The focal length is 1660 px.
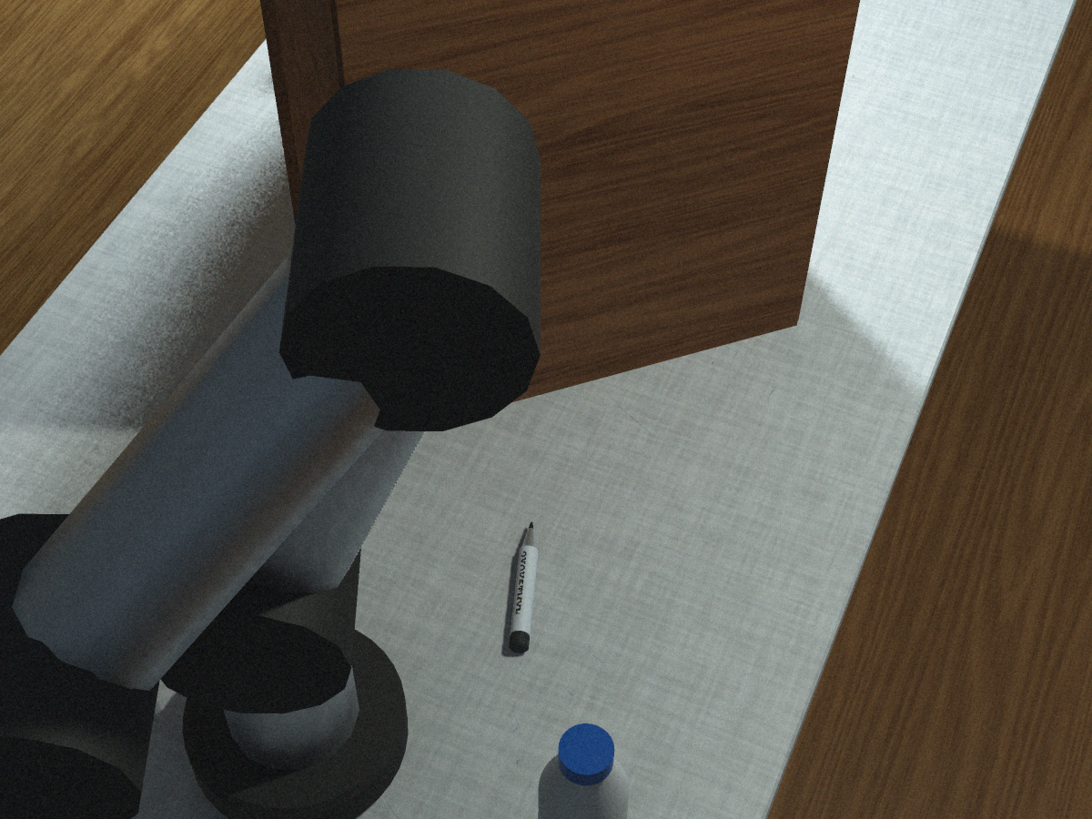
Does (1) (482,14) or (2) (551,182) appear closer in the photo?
(1) (482,14)

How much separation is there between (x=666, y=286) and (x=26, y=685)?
1.974ft

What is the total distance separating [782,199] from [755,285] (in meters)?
0.09

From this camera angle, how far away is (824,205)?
1362mm

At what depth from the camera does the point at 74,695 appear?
0.72 m

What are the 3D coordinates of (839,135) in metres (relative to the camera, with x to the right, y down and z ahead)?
(0.249, -0.233, 1.414)

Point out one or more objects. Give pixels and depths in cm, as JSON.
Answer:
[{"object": "marker", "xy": [524, 594], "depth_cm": 111.4}]

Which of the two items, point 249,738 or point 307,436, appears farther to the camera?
point 249,738

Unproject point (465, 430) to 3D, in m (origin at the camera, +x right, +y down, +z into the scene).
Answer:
(-0.059, 0.016, 1.215)

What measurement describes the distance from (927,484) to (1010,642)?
21.9cm

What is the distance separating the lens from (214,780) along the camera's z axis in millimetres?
1006

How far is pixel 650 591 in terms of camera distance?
3.712 feet

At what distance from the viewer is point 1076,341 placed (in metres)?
2.07

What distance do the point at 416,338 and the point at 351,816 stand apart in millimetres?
454

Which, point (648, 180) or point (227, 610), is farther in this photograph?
point (648, 180)

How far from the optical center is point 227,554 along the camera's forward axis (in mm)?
720

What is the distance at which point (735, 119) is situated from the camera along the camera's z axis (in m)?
1.08

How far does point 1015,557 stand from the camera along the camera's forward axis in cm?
187.4
